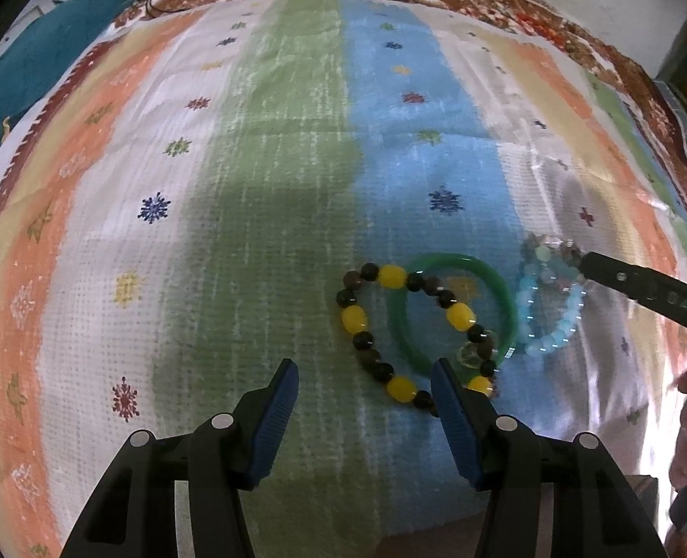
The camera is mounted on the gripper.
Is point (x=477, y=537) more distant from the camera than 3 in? Yes
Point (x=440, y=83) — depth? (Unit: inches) Close to 9.2 in.
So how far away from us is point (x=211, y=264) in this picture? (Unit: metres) 0.149 m.
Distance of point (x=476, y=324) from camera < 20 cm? Yes
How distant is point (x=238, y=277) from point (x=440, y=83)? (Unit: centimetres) Approximately 25.7 cm.
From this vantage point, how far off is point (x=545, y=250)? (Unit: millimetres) About 168 mm from the camera.
